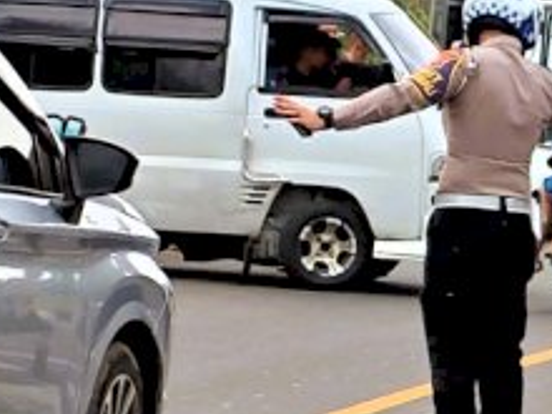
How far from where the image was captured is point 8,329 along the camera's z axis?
31.6 feet

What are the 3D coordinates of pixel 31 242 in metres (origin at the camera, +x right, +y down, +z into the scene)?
(-0.73, 0.10, 9.77)

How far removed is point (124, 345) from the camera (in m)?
10.8

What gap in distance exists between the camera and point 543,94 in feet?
40.2

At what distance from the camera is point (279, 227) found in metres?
22.0

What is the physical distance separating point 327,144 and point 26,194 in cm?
1207

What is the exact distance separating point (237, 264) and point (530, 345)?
539cm

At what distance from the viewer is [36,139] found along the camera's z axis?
10125mm

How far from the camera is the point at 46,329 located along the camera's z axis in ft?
32.5

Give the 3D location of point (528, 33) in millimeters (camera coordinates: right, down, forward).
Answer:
(965, -664, 12426)

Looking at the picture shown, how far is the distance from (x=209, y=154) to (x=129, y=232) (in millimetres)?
11192

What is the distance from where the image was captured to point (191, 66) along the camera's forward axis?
2191 cm

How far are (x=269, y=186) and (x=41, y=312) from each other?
1212cm

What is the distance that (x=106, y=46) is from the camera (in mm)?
21935

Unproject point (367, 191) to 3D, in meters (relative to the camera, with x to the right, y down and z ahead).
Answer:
(0.62, -0.10, 21.89)

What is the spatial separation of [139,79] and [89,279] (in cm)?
1170

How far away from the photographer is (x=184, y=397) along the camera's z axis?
1555cm
